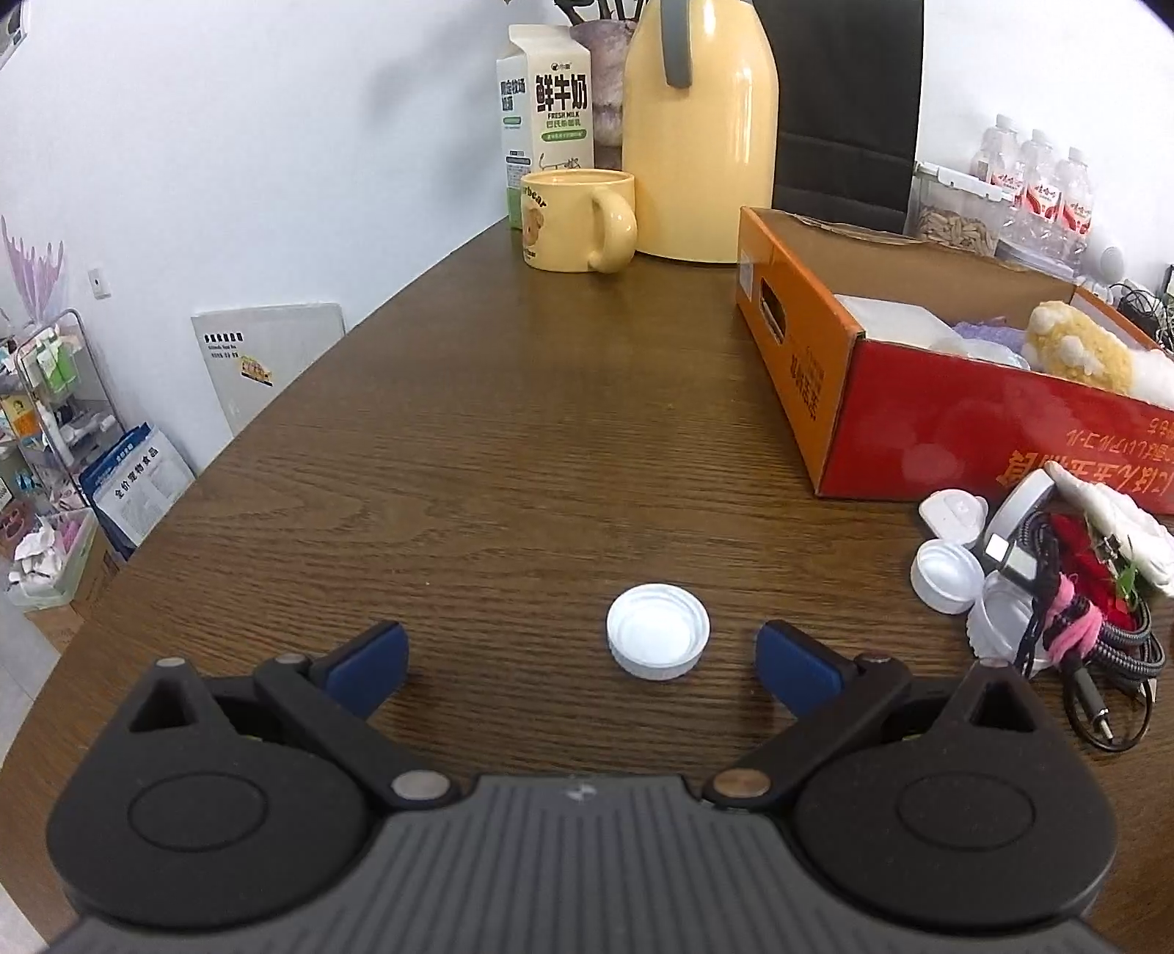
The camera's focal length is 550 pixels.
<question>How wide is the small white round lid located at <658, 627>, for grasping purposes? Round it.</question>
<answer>3 centimeters</answer>
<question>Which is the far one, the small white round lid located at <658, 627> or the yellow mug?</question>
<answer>the yellow mug</answer>
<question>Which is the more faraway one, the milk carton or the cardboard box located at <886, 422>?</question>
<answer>the milk carton</answer>
